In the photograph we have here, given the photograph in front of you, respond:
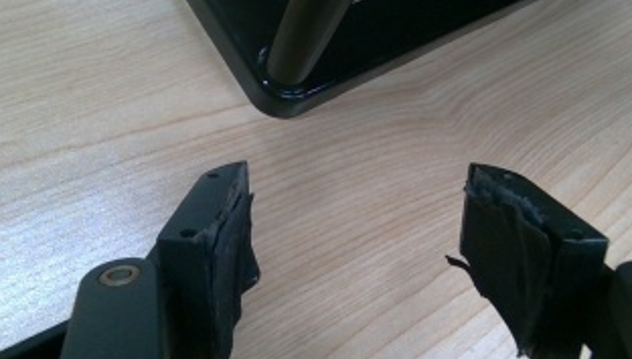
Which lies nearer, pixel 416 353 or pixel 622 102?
pixel 416 353

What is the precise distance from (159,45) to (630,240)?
21.3 centimetres

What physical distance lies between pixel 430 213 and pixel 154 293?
12.1 cm

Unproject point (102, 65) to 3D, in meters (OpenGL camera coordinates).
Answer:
(-0.070, 0.037, -0.143)

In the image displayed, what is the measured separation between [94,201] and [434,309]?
0.381 ft

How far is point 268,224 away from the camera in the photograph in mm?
143

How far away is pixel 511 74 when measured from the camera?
0.674ft

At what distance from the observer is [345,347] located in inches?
5.42

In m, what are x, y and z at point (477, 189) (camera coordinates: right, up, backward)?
(0.036, -0.002, -0.097)

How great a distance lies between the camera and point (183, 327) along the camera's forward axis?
7.5 centimetres

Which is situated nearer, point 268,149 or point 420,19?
point 268,149

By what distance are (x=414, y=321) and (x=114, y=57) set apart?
13.4cm

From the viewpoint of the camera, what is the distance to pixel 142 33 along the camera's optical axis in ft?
0.498

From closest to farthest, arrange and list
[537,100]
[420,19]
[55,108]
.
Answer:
[55,108], [420,19], [537,100]

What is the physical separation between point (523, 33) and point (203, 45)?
157 mm

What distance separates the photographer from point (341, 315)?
141 millimetres

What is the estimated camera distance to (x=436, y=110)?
18.3 centimetres

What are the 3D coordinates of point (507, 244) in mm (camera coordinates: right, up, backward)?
(37, -13, -85)

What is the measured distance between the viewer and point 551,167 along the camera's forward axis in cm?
19.3

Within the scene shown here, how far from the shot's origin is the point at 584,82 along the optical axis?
0.221 meters

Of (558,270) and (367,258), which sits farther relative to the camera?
(367,258)

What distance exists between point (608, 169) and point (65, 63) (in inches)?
9.03

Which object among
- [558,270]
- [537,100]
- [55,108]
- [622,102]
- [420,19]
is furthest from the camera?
[622,102]
